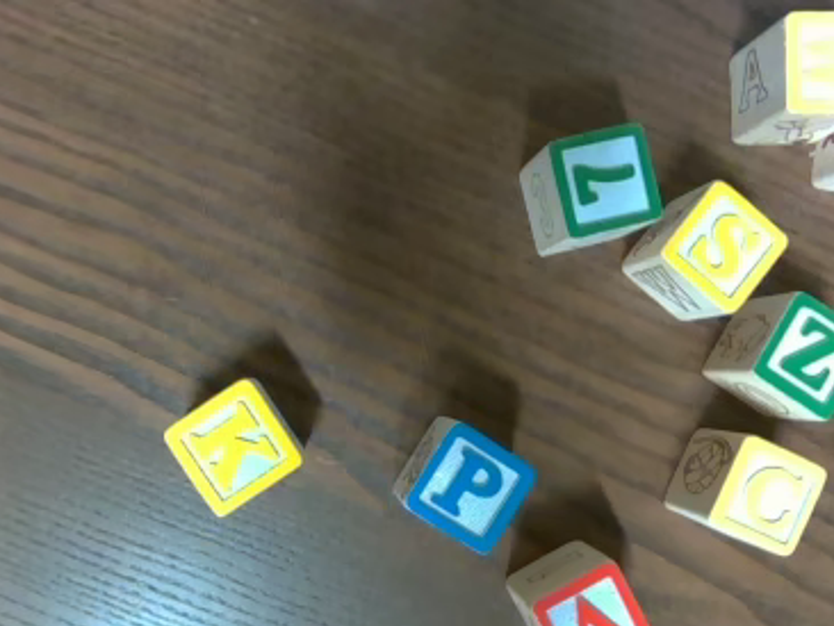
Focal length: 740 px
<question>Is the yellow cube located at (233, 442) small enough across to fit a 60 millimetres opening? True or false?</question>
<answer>True.</answer>
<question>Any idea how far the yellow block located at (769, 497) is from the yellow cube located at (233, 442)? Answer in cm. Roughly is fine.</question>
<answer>I get 16 centimetres.</answer>
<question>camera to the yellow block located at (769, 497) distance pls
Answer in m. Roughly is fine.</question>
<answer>Approximately 0.23 metres.</answer>
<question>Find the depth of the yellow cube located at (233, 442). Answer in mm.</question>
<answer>Looks like 214 millimetres.</answer>
